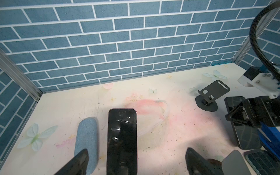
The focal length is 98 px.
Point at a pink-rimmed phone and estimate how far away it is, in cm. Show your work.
Location: (121, 136)
Endpoints: (107, 141), (136, 142)
Size in pixels = √((136 − 107)² + (142 − 141)²) = 29 px
True size ≈ 6.9 cm
Distance from the camera = focal length × true size / size in pixels = 98 × 6.9 / 29 = 23.3 cm
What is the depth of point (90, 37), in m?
0.400
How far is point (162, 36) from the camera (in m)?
0.456
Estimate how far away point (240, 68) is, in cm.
58.0
